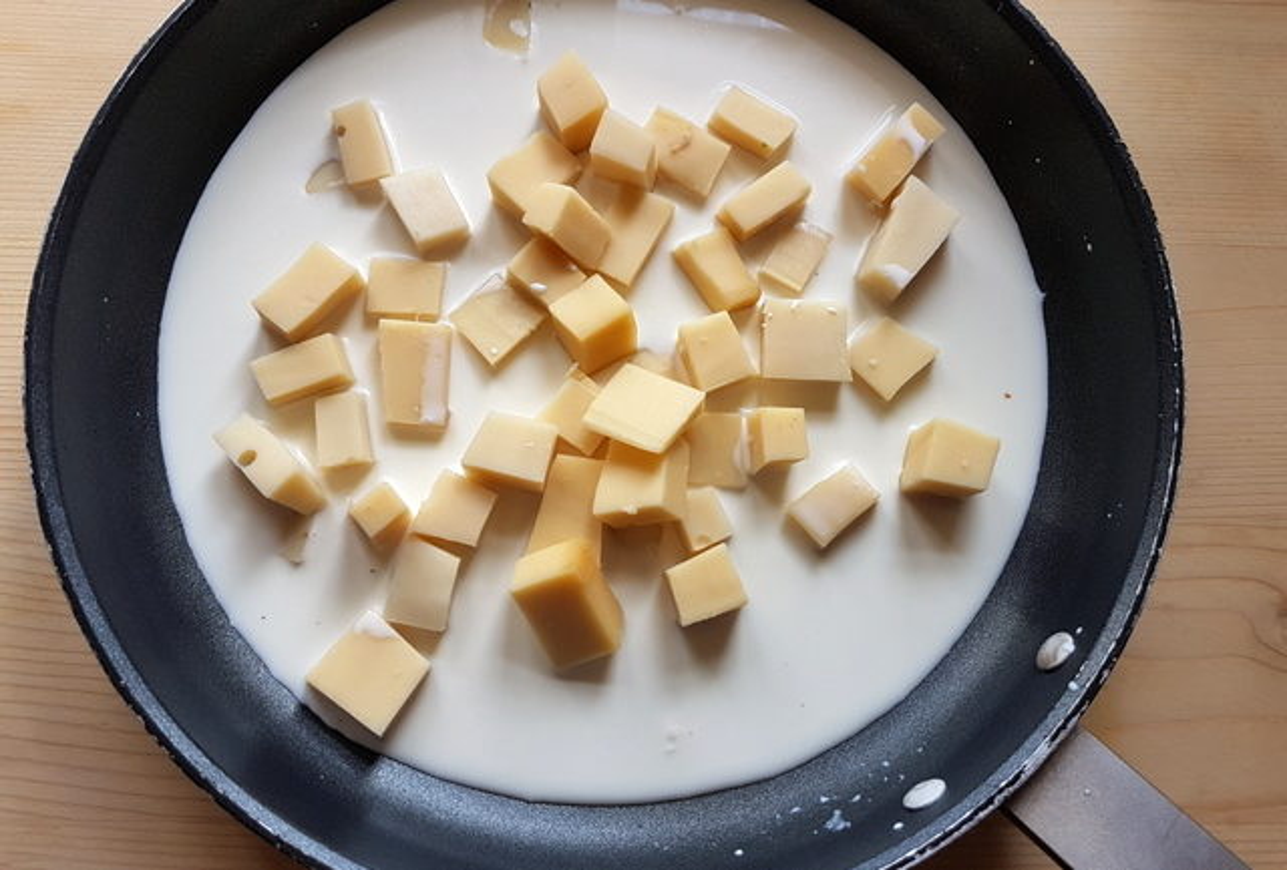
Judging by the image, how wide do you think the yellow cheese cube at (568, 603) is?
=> About 1.9 cm across.
